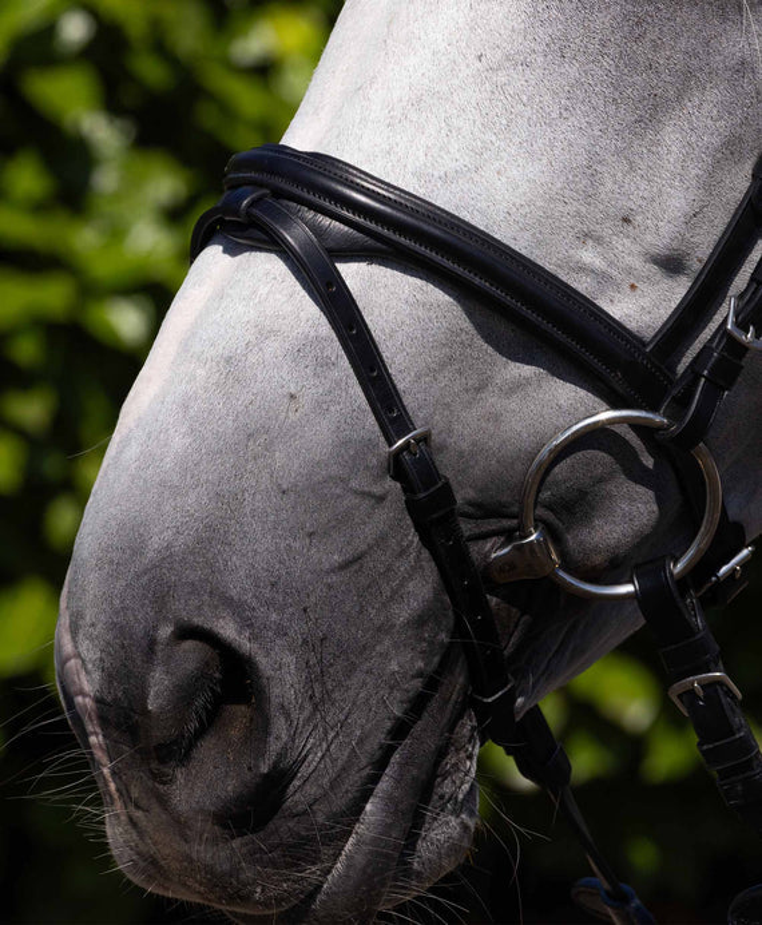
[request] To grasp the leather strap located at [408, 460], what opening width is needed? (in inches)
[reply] 0.6
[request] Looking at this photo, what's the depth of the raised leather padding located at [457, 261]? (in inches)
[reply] 23.4
